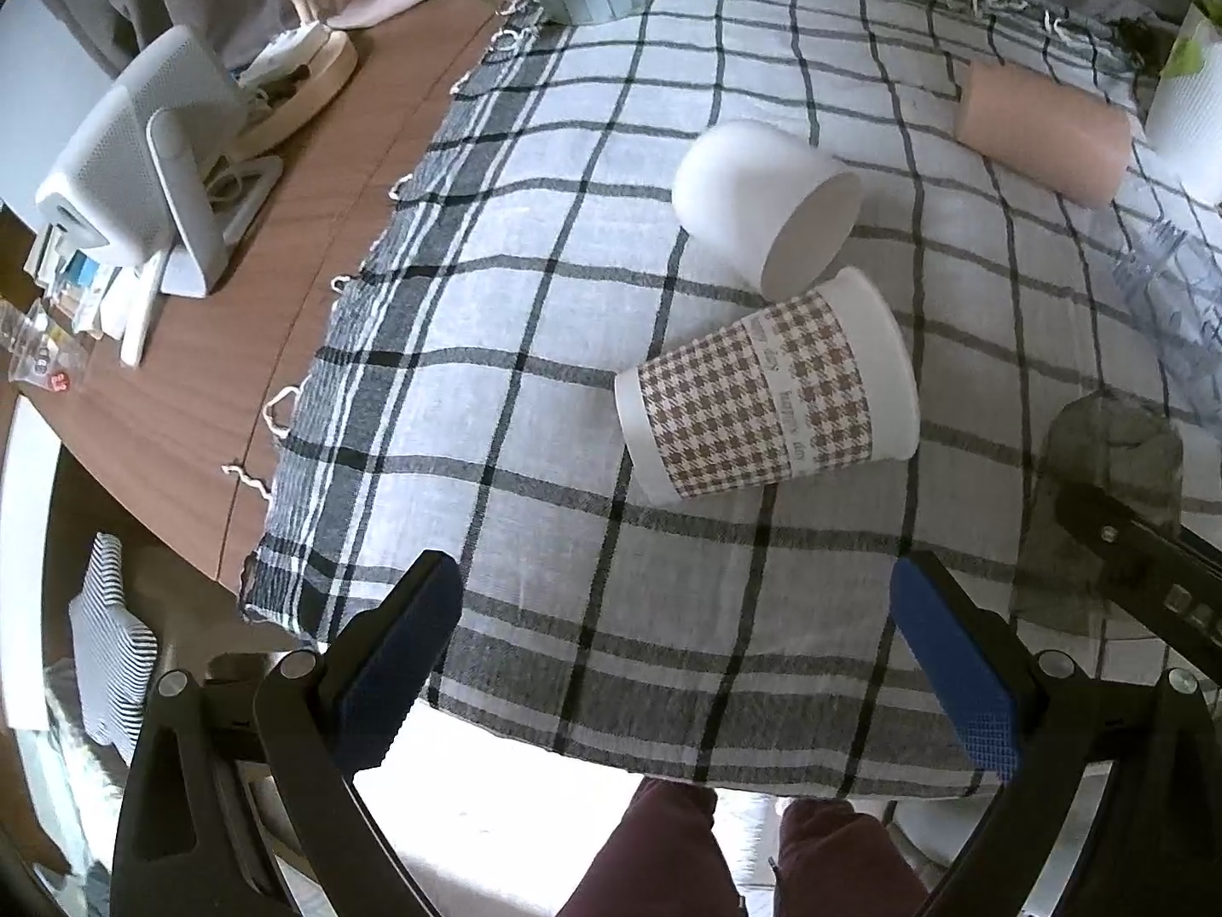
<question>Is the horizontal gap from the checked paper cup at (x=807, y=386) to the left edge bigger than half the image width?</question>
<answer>Yes</answer>
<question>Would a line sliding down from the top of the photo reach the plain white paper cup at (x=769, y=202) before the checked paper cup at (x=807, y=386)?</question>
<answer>Yes</answer>
